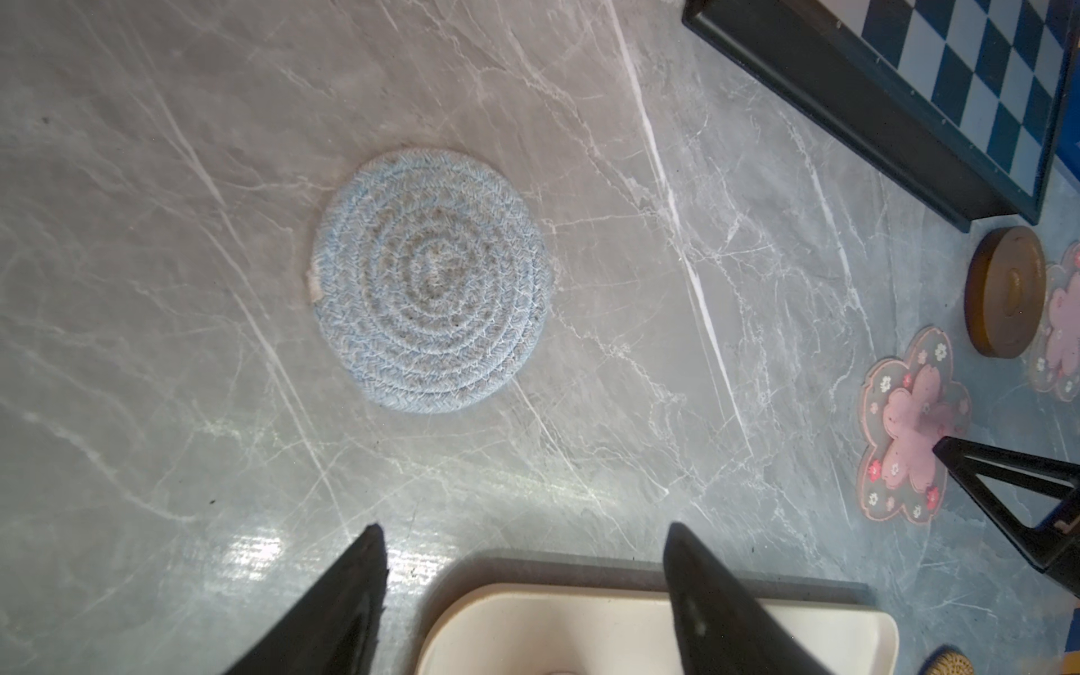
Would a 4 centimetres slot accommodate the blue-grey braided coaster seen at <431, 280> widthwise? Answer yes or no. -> No
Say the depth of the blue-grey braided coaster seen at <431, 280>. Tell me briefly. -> Somewhere near 16.7 centimetres.
